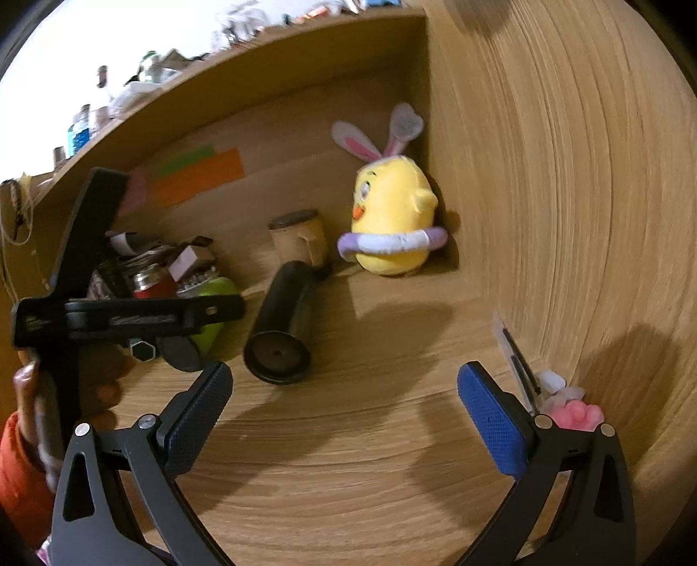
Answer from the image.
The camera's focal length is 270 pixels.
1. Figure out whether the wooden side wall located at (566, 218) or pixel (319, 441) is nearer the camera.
It looks like the wooden side wall located at (566, 218) is nearer.
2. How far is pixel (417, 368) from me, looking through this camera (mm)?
Its depth is about 224 millimetres.
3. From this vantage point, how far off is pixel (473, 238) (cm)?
The depth is 29.6 centimetres.
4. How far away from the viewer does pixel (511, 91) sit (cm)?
Around 12.9 centimetres.
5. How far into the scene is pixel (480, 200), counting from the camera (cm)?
Close to 24.9 centimetres.
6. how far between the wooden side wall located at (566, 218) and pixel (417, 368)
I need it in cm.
Roughly 17.2 centimetres in a straight line.
